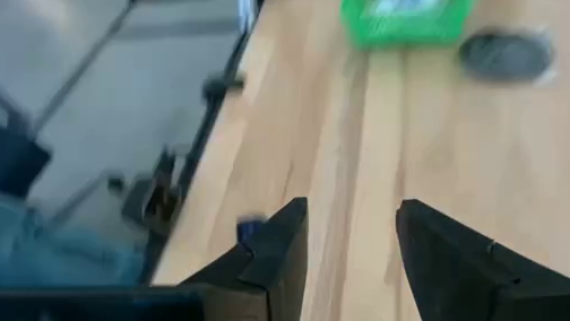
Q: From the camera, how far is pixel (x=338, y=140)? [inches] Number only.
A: 15.6
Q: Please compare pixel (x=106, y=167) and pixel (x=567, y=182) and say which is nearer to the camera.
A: pixel (x=567, y=182)
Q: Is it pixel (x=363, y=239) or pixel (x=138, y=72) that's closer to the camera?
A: pixel (x=363, y=239)
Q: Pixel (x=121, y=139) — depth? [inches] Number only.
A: 65.5
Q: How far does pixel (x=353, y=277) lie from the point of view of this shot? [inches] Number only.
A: 12.2
